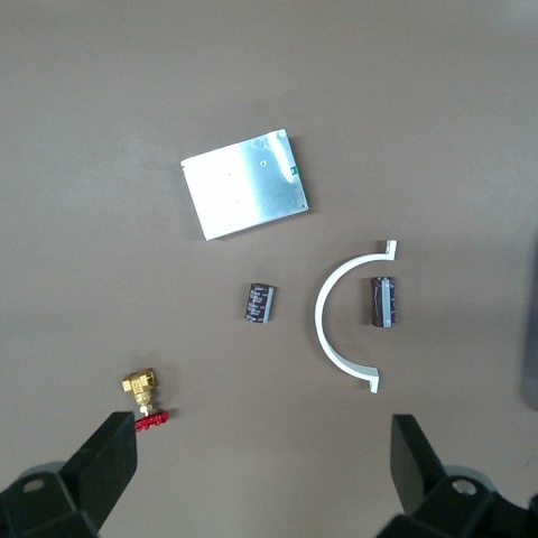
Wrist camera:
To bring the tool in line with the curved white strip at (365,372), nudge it right.
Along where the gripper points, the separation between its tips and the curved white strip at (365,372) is 0.398 m.
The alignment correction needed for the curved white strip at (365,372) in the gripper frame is 0.108 m to the right and 0.103 m down.
